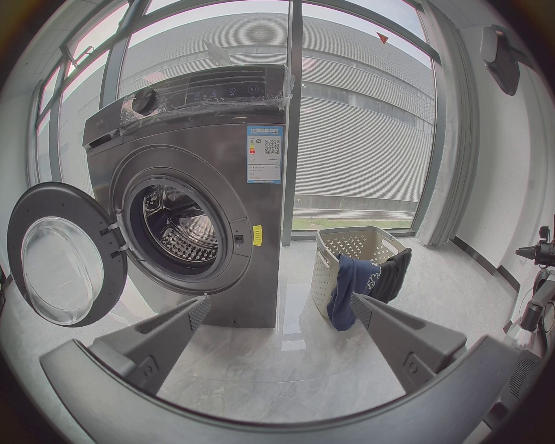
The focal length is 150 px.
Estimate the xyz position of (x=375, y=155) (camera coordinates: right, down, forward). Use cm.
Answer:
(79.1, -53.6, 102.2)

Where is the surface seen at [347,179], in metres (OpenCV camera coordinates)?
(0.556, -0.331, 1.104)

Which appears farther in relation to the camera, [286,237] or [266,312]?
[286,237]

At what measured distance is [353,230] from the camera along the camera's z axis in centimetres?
69.2

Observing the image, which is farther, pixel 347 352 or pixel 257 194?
pixel 347 352

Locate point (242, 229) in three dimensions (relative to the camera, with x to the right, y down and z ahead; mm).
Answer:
(-80, 17, 342)

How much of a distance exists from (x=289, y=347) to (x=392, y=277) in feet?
1.612

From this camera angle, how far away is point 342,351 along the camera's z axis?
455 mm

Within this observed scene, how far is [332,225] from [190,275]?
45.43 inches

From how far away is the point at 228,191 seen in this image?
299 millimetres

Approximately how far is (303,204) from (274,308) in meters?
0.847

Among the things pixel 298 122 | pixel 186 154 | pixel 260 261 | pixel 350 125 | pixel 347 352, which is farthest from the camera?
pixel 350 125

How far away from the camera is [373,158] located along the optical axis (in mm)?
1035

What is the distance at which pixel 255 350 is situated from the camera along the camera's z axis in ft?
1.550

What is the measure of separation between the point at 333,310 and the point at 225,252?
1.362 ft

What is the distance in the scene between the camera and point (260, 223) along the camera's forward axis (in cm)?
33.1

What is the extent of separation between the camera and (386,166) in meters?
1.067

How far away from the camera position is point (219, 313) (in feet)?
1.606

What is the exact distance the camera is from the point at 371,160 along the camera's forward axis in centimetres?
104.0

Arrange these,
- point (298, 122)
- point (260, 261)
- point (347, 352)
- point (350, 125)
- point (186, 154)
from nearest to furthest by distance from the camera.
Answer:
point (186, 154) → point (260, 261) → point (347, 352) → point (298, 122) → point (350, 125)

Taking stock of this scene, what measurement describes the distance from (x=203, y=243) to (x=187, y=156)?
306mm

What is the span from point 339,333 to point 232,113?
0.821 meters
